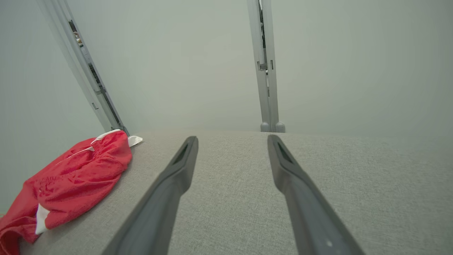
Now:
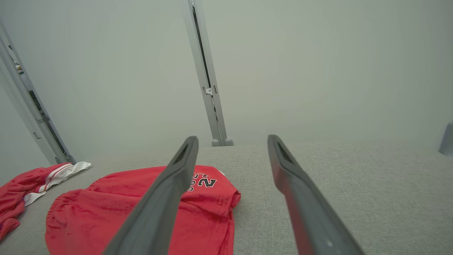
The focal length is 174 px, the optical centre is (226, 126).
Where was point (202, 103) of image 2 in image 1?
[255, 80]
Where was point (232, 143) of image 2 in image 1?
[283, 128]
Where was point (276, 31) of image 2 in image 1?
out of view
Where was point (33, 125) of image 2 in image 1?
[92, 96]
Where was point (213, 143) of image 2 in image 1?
[261, 127]
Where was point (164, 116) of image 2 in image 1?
[211, 93]
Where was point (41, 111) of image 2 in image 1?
[99, 83]
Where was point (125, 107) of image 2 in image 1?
[174, 82]
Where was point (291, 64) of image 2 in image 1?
[379, 34]
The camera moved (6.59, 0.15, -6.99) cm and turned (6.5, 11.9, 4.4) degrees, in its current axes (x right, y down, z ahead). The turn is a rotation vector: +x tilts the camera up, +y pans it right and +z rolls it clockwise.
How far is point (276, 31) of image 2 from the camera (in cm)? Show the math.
Same point in image 1: out of view, so can't triangulate
Depth by eye ≈ 65.2 cm
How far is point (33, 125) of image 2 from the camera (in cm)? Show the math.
Same point in image 1: (92, 96)
Lens distortion: too large to triangulate
Depth by eye ≈ 81.3 cm
